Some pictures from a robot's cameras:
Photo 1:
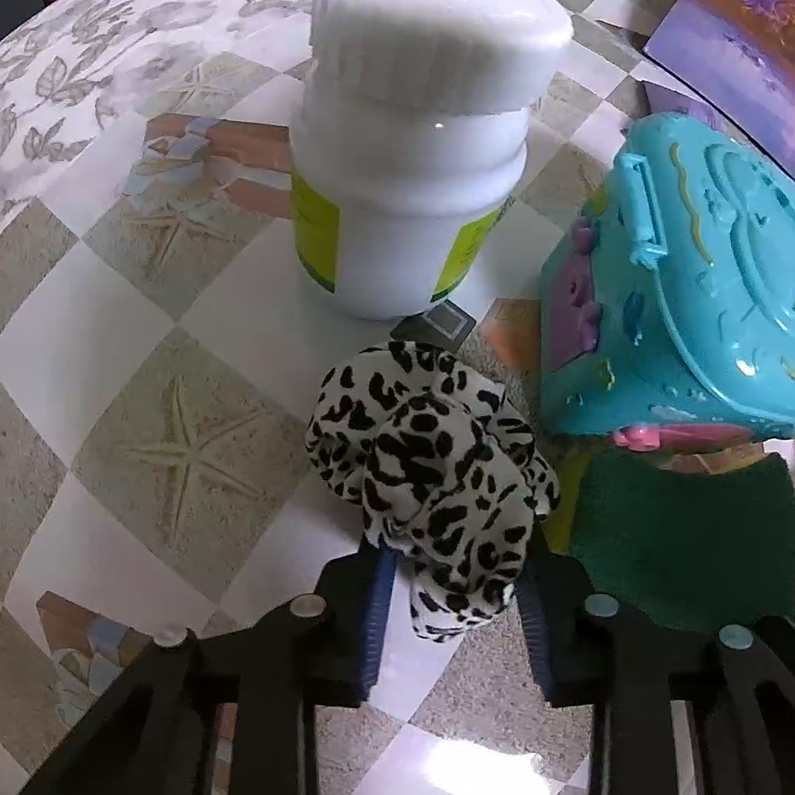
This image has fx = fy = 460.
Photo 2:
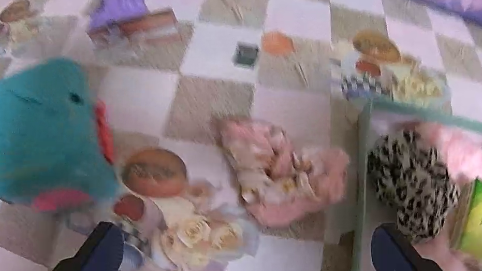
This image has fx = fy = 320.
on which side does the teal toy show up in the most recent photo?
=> left
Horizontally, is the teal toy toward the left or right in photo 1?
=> right
